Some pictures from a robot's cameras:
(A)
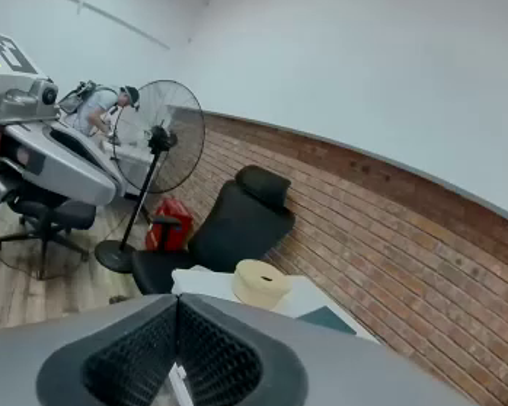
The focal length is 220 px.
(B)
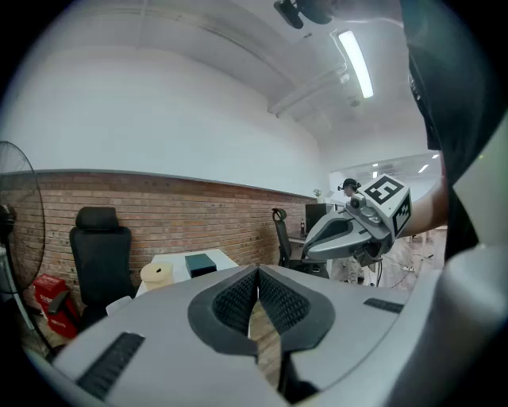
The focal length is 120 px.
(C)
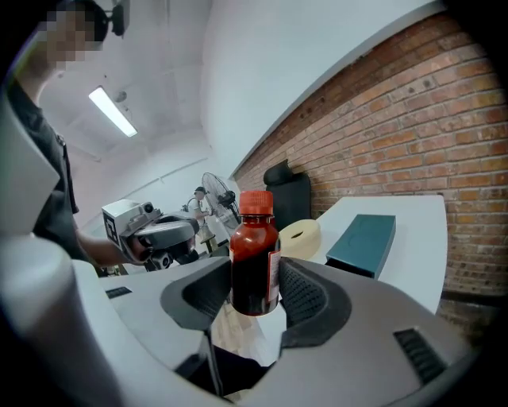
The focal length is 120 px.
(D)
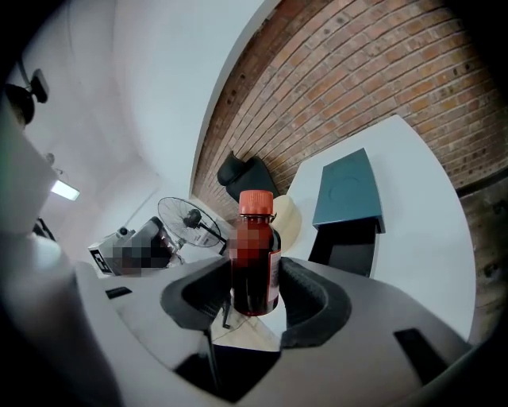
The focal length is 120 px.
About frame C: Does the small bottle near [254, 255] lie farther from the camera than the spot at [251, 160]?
No
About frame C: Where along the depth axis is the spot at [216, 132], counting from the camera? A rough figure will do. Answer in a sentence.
The range from the camera to the spot at [216, 132] is 2.1 m.
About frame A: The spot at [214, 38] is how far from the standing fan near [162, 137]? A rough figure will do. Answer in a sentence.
The actual distance between the standing fan near [162, 137] and the spot at [214, 38] is close to 1.6 m.
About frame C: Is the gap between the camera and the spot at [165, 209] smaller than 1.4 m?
No
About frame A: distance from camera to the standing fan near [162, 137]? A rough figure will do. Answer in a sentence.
The camera sees the standing fan near [162, 137] at a depth of 1.4 m.
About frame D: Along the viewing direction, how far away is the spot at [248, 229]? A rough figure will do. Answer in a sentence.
Looking through the camera, the spot at [248, 229] is about 0.1 m away.
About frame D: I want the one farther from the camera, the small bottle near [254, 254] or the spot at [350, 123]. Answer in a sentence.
Comparing the spot at [350, 123] and the small bottle near [254, 254], the more distant object is the spot at [350, 123].
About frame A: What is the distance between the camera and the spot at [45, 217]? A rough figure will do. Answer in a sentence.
The estimated depth of the spot at [45, 217] from the camera is 0.9 m.
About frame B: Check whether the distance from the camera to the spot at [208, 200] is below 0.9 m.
No
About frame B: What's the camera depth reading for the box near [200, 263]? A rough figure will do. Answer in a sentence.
The box near [200, 263] appears at a camera distance of 0.6 m.
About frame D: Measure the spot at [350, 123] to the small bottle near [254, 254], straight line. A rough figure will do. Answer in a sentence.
The small bottle near [254, 254] lies at a distance from the spot at [350, 123] of about 0.8 m.
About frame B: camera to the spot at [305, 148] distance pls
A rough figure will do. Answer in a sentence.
The distance from the camera to the spot at [305, 148] comes out to 2.5 m.
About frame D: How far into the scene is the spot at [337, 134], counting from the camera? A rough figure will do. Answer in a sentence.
Judging by eye, the spot at [337, 134] is 0.5 m from the camera.
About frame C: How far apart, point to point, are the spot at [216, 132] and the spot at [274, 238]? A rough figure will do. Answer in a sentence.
The distance of the spot at [216, 132] from the spot at [274, 238] is about 2.5 m.
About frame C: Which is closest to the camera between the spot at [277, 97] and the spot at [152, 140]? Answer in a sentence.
From the camera's viewpoint, the closer of the spot at [277, 97] and the spot at [152, 140] is the spot at [277, 97].
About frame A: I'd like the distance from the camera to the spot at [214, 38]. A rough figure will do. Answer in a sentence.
The distance from the camera to the spot at [214, 38] comes out to 2.2 m.
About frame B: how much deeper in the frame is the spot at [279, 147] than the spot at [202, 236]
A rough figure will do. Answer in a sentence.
The spot at [279, 147] is farther from the camera than the spot at [202, 236] by 0.7 m.
